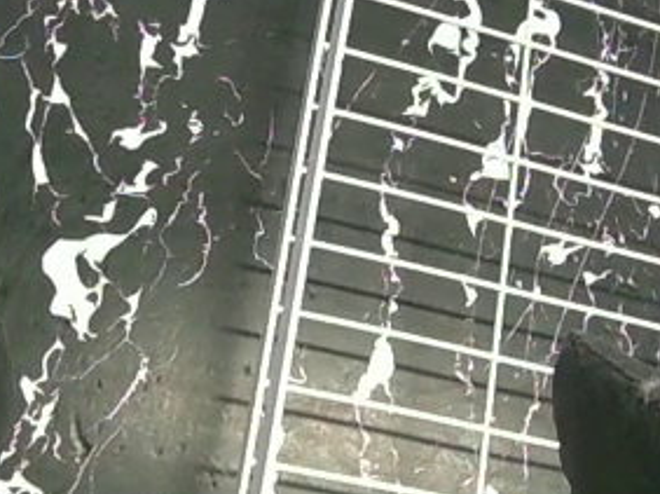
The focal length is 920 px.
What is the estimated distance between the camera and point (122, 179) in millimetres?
366

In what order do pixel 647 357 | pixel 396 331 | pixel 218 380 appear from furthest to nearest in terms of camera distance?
pixel 647 357
pixel 396 331
pixel 218 380

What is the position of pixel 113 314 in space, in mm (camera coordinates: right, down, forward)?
(-84, 26, 352)

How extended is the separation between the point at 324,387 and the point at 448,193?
0.101m

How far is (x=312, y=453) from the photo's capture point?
1.181 ft

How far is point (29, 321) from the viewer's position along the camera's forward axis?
1.127 ft

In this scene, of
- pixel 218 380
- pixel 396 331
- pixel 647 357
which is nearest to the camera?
pixel 218 380

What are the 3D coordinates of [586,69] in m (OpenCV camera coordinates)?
(0.120, -0.084, 0.435)

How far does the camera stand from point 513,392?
38.7 centimetres

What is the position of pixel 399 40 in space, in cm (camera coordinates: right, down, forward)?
(3.1, -9.2, 41.3)

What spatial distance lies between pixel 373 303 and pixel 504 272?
0.061 m

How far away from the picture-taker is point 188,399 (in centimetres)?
35.2

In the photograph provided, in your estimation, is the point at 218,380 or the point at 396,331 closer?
the point at 218,380

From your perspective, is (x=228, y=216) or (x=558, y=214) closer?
(x=228, y=216)

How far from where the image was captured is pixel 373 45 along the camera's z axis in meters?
0.408

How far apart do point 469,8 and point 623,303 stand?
15.1 cm

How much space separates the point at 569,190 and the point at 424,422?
0.126 m

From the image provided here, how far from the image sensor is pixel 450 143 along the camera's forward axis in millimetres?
407

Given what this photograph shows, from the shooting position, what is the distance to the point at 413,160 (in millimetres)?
401

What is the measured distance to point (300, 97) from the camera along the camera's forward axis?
1.291 ft

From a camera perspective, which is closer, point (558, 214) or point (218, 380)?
point (218, 380)

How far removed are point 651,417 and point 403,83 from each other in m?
0.312

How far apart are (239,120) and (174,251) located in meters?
0.063
